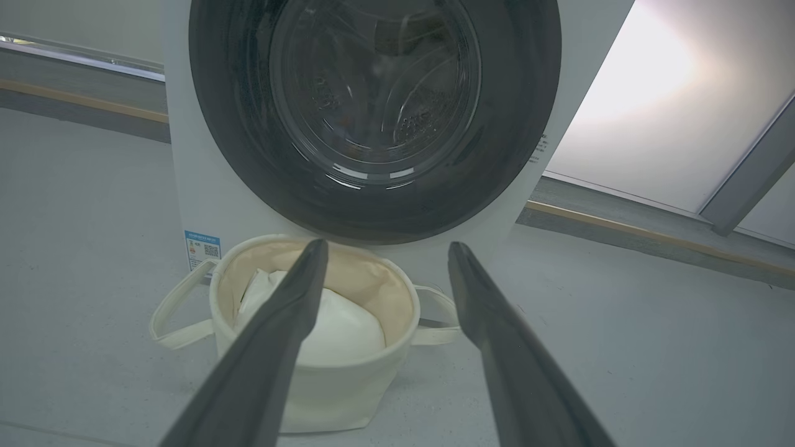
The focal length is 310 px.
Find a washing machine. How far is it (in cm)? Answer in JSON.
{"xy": [371, 113], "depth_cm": 49.6}
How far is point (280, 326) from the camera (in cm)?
7.1
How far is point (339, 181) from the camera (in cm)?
51.0
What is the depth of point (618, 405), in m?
0.660
